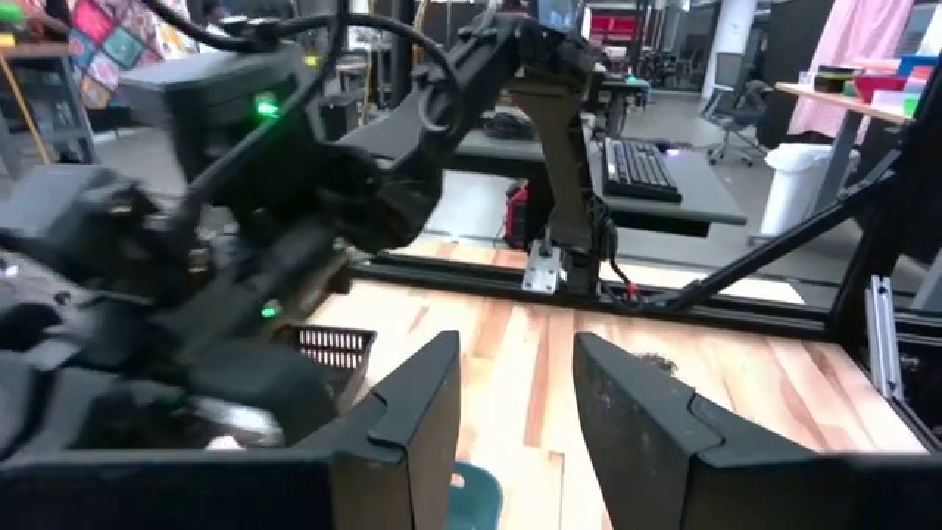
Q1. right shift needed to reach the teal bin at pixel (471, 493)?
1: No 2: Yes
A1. 1

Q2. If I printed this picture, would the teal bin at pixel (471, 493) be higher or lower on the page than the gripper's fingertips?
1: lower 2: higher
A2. 1

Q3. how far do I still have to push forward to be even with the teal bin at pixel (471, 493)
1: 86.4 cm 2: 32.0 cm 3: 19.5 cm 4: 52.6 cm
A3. 3

